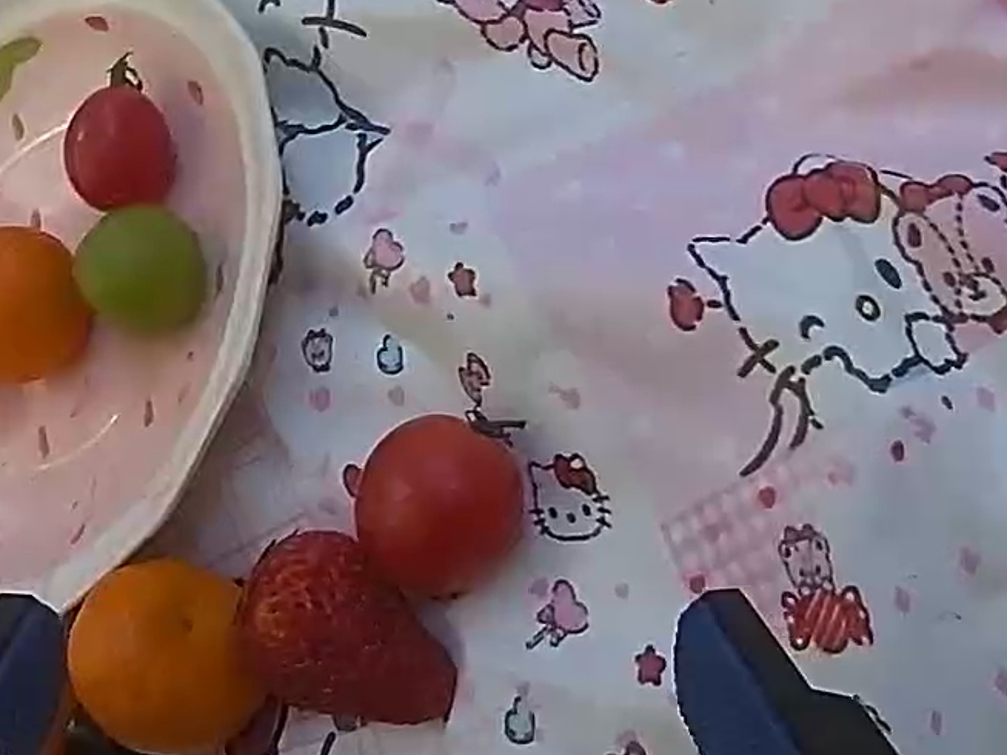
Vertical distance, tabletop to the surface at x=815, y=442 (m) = 0.00
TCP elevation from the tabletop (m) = 0.04
